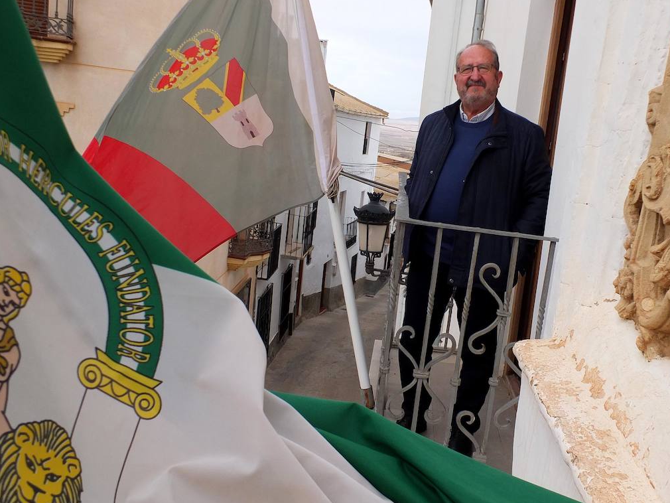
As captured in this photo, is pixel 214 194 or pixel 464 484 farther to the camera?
pixel 214 194

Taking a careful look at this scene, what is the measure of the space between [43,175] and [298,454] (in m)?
0.62

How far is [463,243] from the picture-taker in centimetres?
319

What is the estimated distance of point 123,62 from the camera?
897 cm

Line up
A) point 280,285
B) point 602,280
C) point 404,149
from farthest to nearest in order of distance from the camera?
point 404,149, point 280,285, point 602,280

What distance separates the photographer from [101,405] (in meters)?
1.04

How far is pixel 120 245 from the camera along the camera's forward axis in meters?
1.20

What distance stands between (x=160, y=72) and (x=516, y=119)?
1.67 m

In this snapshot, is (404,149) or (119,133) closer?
(119,133)

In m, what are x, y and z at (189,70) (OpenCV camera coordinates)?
(-0.57, -0.71, 2.67)

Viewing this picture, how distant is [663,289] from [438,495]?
3.63 ft

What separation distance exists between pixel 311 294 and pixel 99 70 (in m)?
16.1

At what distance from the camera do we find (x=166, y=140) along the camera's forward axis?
2.64 meters

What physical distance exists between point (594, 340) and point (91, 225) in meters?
1.91

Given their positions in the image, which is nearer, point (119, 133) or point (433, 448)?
point (433, 448)

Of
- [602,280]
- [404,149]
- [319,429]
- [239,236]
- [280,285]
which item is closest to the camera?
[319,429]

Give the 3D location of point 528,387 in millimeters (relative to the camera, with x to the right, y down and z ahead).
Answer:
(811, 571, 2784)

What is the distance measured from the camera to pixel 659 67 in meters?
2.22

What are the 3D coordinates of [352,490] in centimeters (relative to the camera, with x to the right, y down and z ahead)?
(3, 40, 114)

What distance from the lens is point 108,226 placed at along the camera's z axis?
1.18 metres

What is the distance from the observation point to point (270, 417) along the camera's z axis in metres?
1.22

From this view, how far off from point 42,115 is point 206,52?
1674 mm

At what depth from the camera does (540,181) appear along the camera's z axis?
3323 mm
